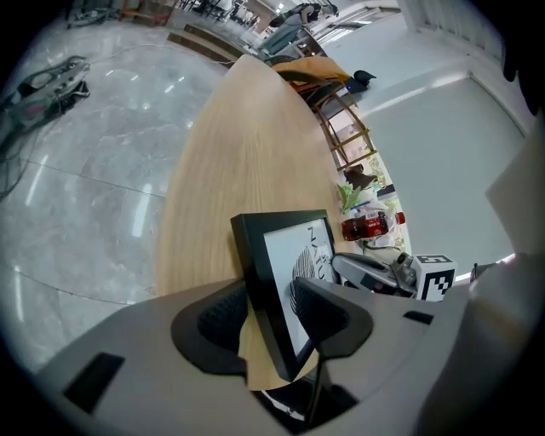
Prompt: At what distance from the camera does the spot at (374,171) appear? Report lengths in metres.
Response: Estimated at 1.20 metres.

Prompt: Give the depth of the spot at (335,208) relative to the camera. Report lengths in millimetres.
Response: About 333 millimetres.

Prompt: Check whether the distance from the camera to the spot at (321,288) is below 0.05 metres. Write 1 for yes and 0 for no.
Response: 0

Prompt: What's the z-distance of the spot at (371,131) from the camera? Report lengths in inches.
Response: 41 inches from the camera.

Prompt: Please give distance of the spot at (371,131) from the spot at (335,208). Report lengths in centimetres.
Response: I get 144 centimetres.

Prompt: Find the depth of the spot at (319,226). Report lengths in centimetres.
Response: Looks like 20 centimetres.

